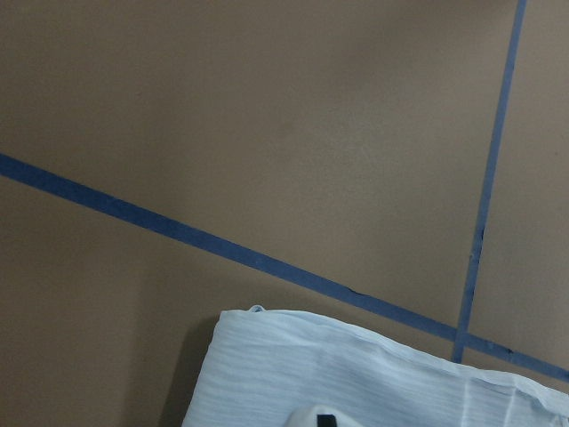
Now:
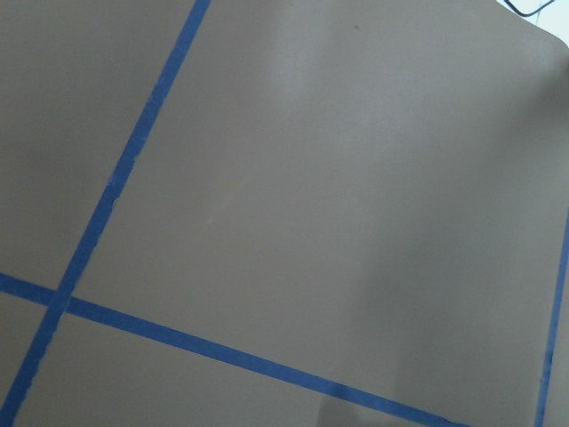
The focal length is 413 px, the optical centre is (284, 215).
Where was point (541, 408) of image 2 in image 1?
[471, 288]
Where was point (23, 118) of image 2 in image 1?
out of view
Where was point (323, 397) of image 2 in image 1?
[181, 246]
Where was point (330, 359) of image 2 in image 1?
[193, 201]
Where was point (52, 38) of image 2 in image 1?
out of view
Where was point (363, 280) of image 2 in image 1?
[242, 112]
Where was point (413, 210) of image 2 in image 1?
[312, 40]
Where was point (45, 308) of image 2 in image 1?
out of view
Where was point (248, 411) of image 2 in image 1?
[70, 253]
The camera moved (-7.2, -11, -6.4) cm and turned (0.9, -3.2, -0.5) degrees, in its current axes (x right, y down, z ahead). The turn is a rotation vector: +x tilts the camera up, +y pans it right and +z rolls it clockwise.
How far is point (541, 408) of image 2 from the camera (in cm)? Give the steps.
Match in image 1: (471, 288)
Lens distortion: small
Corrected for the turn = (471, 288) rotated by (-0.9, 3.2, 0.5) degrees = (499, 299)
Shift in y = 299 - 408 = -109 px
Pixels from centre = 299 - 215 = 84 px
Depth = (focal length * move down - pixels from centre * move ahead) / shift = (413 * (-11) - 84 * (-6.4)) / (-109) = (-4543 - (-537.6)) / (-109) = -4005.4 / (-109) = 36.7 cm
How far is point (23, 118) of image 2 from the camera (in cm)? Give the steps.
Match in image 1: out of view, so can't triangulate
Estimated depth: about 25.4 cm
